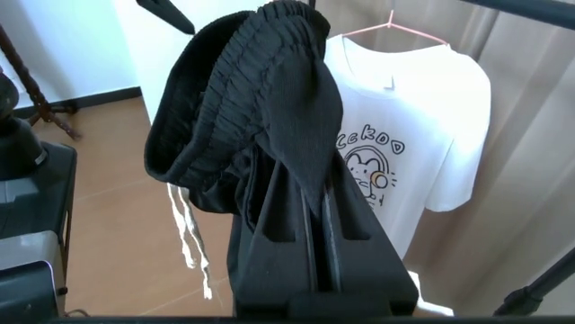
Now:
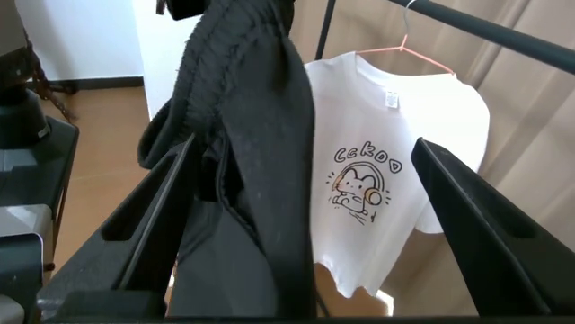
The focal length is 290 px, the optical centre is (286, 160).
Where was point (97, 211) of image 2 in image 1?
[112, 225]
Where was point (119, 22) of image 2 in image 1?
[109, 35]
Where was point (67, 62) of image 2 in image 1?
[65, 82]
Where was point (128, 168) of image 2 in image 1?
[136, 179]
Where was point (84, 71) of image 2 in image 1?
[82, 89]
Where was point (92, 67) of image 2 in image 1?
[90, 84]
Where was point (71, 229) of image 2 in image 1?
[89, 246]
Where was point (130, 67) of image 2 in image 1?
[126, 78]
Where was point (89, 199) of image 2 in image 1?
[103, 214]
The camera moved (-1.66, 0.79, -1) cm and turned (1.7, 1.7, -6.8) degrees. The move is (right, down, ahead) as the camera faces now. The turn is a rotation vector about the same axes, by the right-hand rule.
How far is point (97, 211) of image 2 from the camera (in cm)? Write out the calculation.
Same point in image 1: (112, 225)
Lens distortion: small
With the camera's turn undone = (112, 225) rotated by (-1.7, -1.7, 6.8) degrees = (92, 213)
Shift in x = 92 − 97 = -5 px, too small to triangulate
Estimated depth ≈ 141.9 cm
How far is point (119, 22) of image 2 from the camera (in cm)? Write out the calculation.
Same point in image 1: (109, 35)
Lens distortion: small
With the camera's turn undone = (109, 35) rotated by (-1.7, -1.7, 6.8) degrees = (115, 22)
Shift in x = 115 − 119 = -4 px, too small to triangulate
Estimated depth ≈ 210.4 cm
